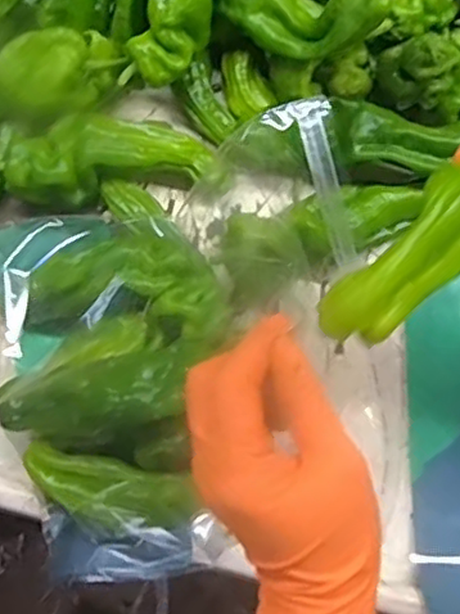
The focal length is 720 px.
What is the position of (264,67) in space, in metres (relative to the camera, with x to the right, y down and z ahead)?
(0.026, -0.181, 0.530)

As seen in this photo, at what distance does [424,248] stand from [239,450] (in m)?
0.134

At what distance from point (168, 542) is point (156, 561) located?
2.0 cm

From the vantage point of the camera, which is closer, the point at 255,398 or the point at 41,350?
the point at 255,398

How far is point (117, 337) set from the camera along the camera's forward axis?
0.477 m

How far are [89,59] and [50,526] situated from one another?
1.046 ft

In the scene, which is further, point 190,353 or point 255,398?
point 190,353

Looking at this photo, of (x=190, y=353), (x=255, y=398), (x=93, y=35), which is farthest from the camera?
(x=93, y=35)

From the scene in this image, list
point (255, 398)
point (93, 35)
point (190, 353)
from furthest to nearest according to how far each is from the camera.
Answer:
1. point (93, 35)
2. point (190, 353)
3. point (255, 398)

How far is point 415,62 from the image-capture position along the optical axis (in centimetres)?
46.6

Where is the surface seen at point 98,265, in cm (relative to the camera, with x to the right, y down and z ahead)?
(-8.8, -2.8, 47.8)

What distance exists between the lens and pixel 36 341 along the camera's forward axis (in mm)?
521

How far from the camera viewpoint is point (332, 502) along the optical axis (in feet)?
1.033

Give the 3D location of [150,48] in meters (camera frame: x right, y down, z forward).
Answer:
(-0.056, -0.183, 0.493)

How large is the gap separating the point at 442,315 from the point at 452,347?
24mm

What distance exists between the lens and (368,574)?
0.323m

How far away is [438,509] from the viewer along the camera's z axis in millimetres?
516

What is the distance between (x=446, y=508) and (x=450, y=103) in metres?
0.285

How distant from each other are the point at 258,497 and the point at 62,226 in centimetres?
26.7

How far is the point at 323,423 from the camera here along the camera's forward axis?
0.320m

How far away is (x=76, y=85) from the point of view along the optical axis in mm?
502

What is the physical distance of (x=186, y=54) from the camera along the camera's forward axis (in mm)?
497
